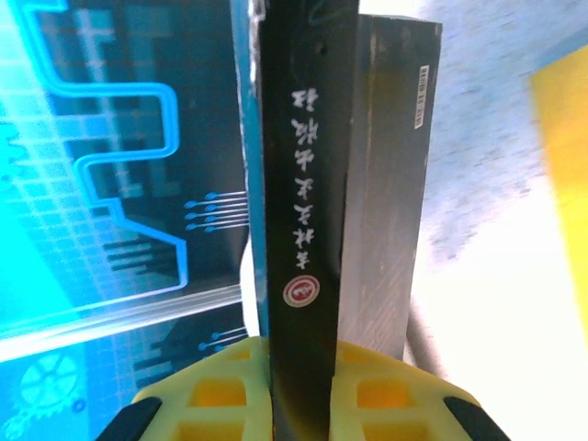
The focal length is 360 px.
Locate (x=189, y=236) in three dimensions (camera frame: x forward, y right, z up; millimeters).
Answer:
(769, -226, -26)

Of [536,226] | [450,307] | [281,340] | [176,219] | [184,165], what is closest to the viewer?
[281,340]

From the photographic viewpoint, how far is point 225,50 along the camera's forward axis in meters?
0.468

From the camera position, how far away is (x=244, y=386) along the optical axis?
69 millimetres

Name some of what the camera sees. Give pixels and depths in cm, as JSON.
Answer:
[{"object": "dark book", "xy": [303, 183], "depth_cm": 5.6}]

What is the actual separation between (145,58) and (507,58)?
15.94 inches

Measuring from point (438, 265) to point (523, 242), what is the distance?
2.93 inches

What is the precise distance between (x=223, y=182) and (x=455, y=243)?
487 millimetres

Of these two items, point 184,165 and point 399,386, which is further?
point 184,165

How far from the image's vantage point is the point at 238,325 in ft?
3.282

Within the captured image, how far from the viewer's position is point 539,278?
20.3cm

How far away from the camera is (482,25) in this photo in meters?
0.210

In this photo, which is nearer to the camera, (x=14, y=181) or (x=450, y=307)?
(x=450, y=307)

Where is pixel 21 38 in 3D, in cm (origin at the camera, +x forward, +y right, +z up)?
(38.2, -29.3, 19.9)

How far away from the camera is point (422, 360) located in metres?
0.314

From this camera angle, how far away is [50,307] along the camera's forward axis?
2.643 feet

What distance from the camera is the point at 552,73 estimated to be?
0.176 m

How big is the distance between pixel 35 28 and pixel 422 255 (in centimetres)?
45.5
